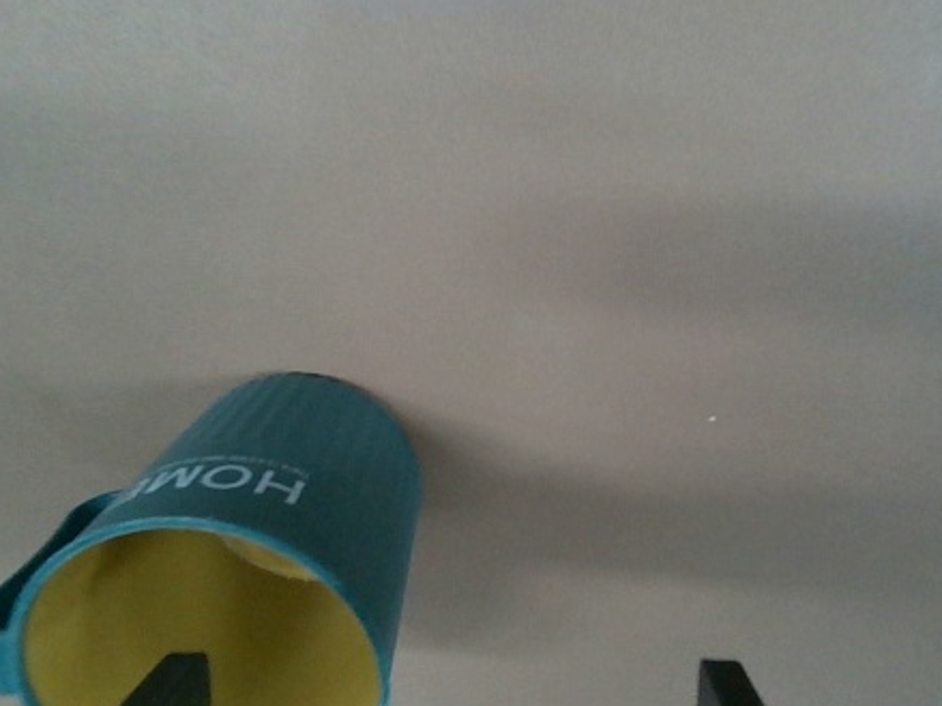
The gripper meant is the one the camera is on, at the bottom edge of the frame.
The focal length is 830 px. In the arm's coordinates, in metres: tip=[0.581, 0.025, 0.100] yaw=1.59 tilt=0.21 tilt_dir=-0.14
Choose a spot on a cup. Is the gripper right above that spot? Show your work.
Cup: pixel (269, 580)
Spot straight below the gripper: (489, 455)
Offset right in the image ≈ -0.075 m
Offset up in the image ≈ -0.044 m
Image right, in the arm's axes = (cos(yaw), sin(yaw)) = (cos(1.59), sin(1.59)) = (-0.019, 1.000)
Image up, in the arm's axes = (-sin(yaw), cos(yaw)) = (-1.000, -0.019)
Move = offset right × image right + offset up × image up = -0.075 × (-0.019, 1.000) + (-0.044) × (-1.000, -0.019) = (0.045, -0.074) m
Target = tip + move = (0.581, 0.025) + (0.045, -0.074) = (0.626, -0.049) m
Distance to move = √(0.045² + (-0.074)²) = 0.087 m
Lined up (within 0.02 m)? 0.087 ≥ 0.02, so no
